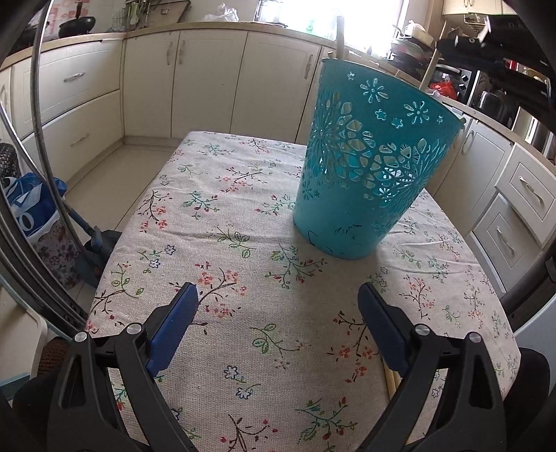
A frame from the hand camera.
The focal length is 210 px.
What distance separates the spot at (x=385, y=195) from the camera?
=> Roughly 0.143 meters
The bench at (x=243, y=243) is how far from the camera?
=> Roughly 0.184 meters
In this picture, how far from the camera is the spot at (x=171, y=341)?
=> Roughly 0.074 meters
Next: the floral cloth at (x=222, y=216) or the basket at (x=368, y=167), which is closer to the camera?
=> The basket
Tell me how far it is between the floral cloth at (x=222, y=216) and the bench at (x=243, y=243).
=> Roughly 0.039 meters
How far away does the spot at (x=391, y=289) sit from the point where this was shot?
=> Roughly 0.181 meters
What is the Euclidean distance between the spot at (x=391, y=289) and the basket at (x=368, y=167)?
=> Roughly 0.123 meters
